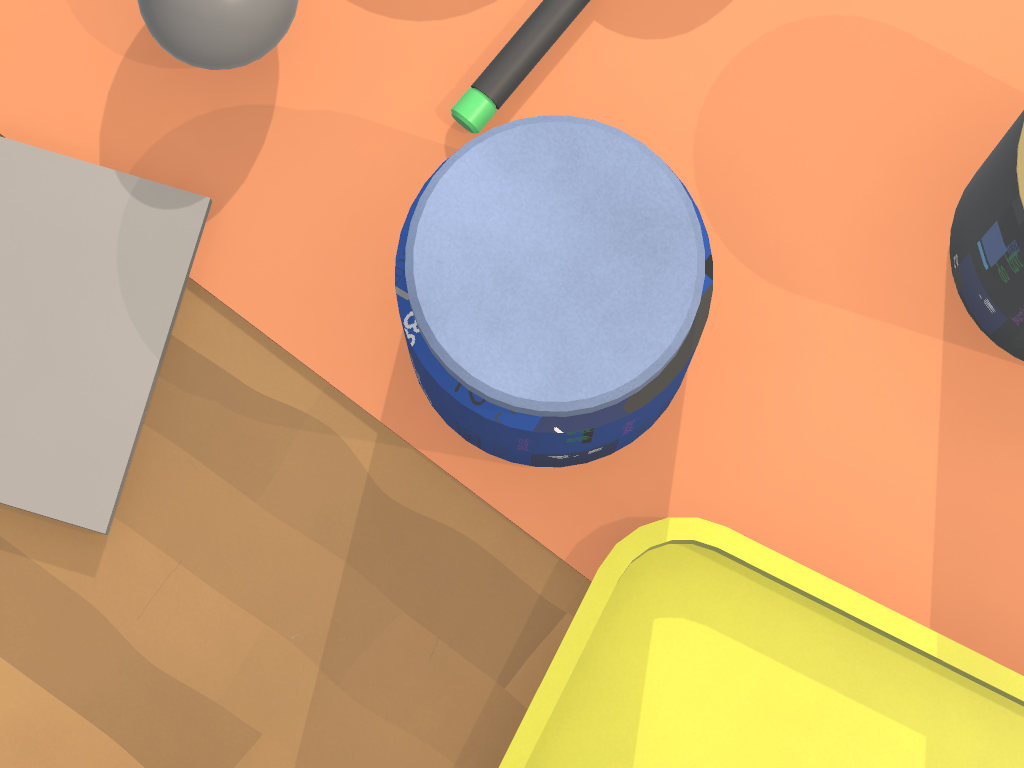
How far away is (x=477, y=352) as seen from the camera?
0.727m

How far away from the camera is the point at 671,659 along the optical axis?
0.824 metres

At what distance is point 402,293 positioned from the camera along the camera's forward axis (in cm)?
74.7

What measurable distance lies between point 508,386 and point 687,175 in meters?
0.139

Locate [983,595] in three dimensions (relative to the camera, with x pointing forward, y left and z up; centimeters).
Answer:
(82.9, -12.5, -5.6)

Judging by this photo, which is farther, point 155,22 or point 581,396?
point 155,22

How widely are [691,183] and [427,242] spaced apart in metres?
0.134

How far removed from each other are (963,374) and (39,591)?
0.829 feet

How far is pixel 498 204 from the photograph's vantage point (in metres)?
0.731

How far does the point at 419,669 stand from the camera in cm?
82.9

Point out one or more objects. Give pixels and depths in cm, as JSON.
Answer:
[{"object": "jar", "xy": [552, 289], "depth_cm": 72.9}]

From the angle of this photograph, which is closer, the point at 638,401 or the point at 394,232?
the point at 638,401

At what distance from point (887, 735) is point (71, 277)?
0.812ft

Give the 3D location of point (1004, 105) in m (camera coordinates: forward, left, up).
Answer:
(0.846, -0.133, 0.075)

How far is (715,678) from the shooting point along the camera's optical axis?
2.702 ft

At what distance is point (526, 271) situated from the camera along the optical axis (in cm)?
72.9

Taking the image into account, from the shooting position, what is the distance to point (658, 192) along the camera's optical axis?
0.732 m
